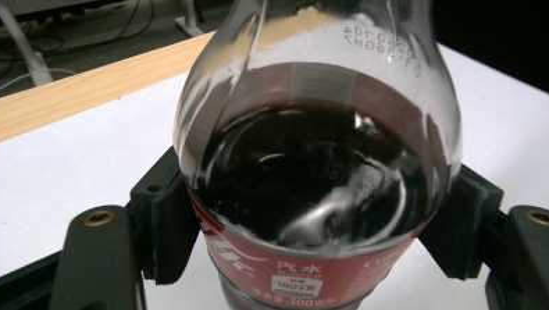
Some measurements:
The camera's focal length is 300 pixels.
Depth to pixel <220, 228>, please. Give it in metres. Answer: Pixel <220, 228> sits about 0.07 m away.
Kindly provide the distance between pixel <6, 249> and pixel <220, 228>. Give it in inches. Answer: My estimate is 8 in.
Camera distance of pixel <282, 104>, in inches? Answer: It's roughly 3 in from the lens.
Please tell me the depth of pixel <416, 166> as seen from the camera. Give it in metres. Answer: I'd estimate 0.07 m.
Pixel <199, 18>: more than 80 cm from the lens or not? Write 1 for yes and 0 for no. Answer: 1
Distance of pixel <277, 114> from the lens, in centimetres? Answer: It's 7 cm away.
